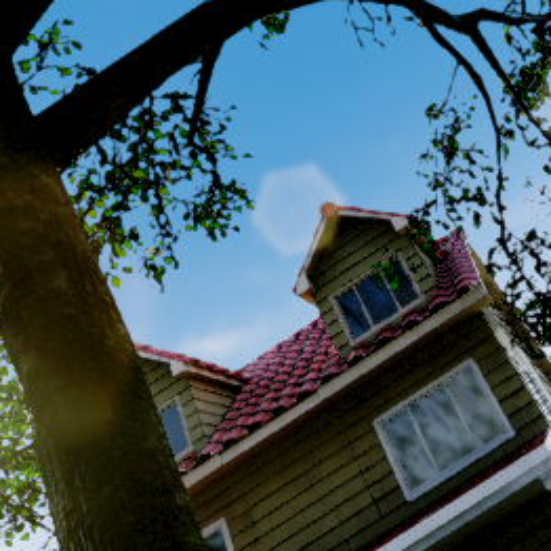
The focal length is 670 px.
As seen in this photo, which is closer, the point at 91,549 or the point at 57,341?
the point at 91,549

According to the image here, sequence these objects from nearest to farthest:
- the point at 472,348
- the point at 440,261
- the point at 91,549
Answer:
the point at 91,549 → the point at 472,348 → the point at 440,261

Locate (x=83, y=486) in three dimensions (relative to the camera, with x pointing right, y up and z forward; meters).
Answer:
(-0.77, -0.87, 3.36)

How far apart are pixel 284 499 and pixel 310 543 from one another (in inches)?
32.2

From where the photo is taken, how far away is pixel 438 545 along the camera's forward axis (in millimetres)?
9243

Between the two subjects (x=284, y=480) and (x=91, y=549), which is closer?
(x=91, y=549)

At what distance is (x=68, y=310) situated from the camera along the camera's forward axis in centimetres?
349

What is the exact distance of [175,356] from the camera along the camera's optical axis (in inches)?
552

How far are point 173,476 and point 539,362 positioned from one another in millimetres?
16372

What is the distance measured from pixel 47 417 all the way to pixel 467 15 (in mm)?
7500

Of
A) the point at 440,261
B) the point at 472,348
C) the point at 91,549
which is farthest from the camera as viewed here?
the point at 440,261

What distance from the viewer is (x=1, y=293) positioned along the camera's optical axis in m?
3.45

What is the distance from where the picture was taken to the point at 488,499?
861 cm

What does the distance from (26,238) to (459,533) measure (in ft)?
25.1

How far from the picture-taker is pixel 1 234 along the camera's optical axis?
11.2 feet

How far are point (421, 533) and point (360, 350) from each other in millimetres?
3592

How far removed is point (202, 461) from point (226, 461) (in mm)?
914

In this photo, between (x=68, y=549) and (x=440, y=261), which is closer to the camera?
(x=68, y=549)

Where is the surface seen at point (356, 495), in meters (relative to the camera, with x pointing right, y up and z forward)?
(1.45, -3.47, 11.59)

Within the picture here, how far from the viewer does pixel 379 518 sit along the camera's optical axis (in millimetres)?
11282

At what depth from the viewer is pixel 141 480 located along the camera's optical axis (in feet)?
11.0

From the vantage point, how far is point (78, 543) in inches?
129

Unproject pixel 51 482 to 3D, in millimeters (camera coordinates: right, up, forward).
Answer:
(-915, -864, 3442)
